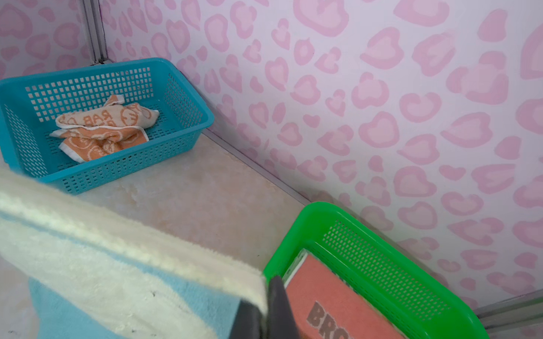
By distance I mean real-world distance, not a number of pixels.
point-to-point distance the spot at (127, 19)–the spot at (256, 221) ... 59.8 cm.
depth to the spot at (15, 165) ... 37.1 cm.
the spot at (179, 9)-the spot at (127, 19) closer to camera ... The spot at (179, 9).
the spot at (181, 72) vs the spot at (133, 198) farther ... The spot at (181, 72).
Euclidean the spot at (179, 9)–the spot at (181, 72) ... 14.5 cm.
